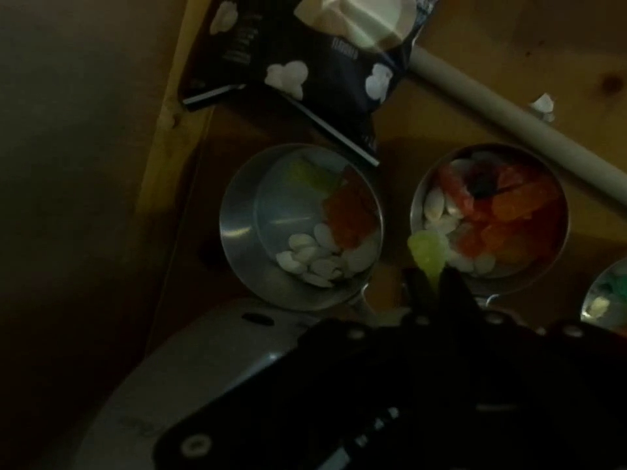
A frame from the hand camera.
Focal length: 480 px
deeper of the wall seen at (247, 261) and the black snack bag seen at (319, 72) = wall
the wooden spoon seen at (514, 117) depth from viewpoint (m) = 0.22
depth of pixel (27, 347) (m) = 0.24
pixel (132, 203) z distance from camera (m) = 0.27
